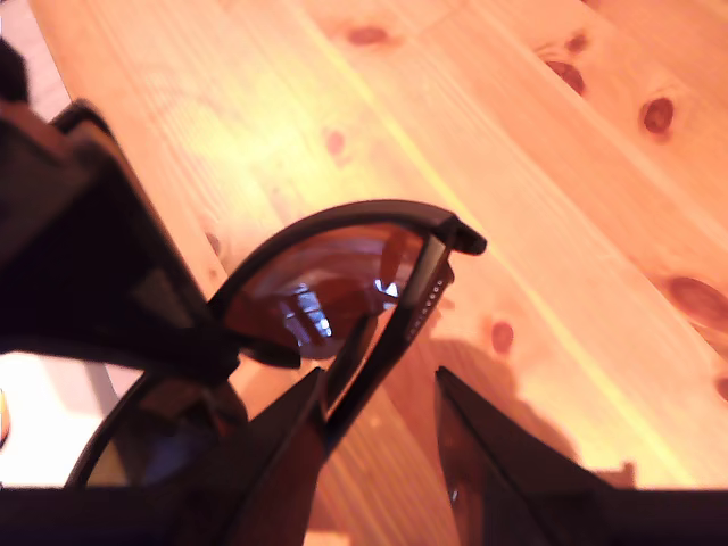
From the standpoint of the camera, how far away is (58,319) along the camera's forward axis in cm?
11.4

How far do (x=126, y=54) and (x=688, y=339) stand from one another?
0.42m

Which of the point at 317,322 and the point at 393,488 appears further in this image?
the point at 393,488

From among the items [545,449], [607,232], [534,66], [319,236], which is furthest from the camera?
[534,66]

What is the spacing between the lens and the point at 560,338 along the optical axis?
25.4 centimetres

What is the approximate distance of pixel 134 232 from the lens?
11.7 centimetres

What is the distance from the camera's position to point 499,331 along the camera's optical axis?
26.1 centimetres

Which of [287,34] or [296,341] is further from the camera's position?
[287,34]

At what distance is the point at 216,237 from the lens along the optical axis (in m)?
0.32

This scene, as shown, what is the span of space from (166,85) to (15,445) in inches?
9.91

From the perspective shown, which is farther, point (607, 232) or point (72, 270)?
point (607, 232)

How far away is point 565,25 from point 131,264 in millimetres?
308

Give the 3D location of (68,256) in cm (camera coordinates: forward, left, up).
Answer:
(10.9, 6.4, 0.4)

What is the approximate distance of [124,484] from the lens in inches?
5.73

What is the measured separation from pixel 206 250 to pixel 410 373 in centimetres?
14.6

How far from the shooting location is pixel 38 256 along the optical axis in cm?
10.4

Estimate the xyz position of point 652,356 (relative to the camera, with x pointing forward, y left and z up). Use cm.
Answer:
(24.3, -13.2, -3.8)

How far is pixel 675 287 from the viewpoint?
252 millimetres

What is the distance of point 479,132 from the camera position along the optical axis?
1.004 ft

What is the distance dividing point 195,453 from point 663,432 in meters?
0.20

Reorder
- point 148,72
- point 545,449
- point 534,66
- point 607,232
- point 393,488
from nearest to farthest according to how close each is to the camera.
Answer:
point 545,449 → point 393,488 → point 607,232 → point 534,66 → point 148,72

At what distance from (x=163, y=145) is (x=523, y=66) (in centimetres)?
24.1

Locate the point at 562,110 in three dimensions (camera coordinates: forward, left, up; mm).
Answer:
(300, -111, 96)
